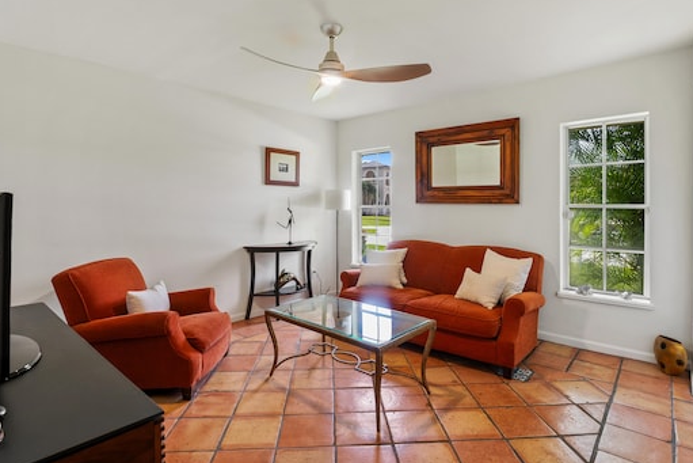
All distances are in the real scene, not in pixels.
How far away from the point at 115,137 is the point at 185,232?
3.45 feet

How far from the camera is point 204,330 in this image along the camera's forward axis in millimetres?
2708

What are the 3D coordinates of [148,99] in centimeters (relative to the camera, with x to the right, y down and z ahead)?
(-183, -122, 349)

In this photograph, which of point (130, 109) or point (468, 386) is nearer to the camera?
point (468, 386)

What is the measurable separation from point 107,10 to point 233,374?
259 cm

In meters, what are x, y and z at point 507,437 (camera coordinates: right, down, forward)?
(0.88, 1.12, 2.18)

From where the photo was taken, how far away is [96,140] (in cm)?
322

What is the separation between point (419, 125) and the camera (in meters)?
4.42

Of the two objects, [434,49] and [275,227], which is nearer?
[434,49]

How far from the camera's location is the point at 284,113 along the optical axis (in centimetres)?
459

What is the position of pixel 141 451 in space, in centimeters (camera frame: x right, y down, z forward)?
(-44, 47, 85)

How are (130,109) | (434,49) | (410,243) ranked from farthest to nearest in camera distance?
(410,243) > (130,109) > (434,49)

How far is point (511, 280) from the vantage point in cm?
324

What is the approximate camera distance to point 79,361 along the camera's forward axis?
46.0 inches

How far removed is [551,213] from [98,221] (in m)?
3.97

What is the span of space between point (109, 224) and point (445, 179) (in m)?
3.29

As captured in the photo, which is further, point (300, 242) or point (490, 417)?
point (300, 242)

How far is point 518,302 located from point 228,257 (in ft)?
9.34

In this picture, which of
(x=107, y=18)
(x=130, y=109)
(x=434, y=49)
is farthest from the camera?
(x=130, y=109)

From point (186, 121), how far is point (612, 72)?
381 cm

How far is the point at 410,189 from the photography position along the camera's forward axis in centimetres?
456

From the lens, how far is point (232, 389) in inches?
107

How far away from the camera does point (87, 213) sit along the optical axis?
3190 mm
